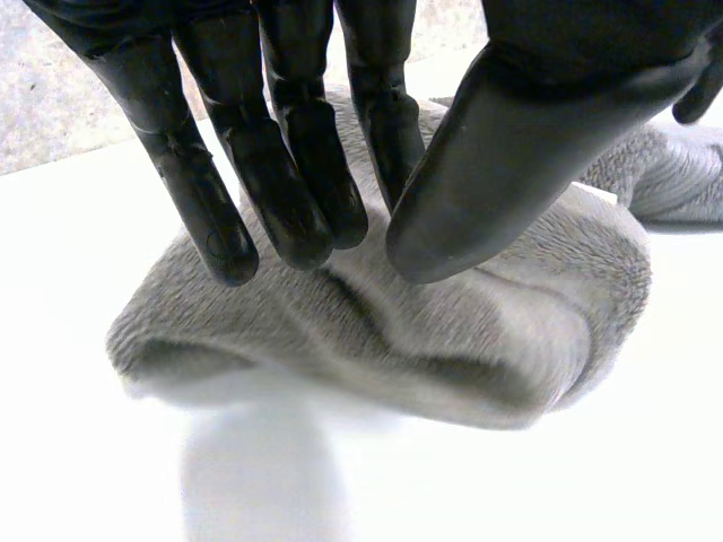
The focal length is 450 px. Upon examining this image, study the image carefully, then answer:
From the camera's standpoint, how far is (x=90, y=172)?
0.56 m

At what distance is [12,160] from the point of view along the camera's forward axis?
621 mm

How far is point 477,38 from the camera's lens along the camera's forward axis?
3.000 ft

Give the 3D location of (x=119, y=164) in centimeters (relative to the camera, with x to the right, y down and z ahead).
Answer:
(-31.5, -14.3, 57.0)

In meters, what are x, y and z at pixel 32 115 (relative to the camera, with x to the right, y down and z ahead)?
(-0.459, -0.221, 0.610)

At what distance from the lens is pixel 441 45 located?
881 mm

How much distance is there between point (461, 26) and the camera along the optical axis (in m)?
0.89

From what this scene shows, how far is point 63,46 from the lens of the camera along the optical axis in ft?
1.96

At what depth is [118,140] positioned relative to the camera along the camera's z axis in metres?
0.68

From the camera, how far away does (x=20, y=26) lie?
567 millimetres

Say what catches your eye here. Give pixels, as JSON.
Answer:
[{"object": "bunched cloth", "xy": [452, 340]}]
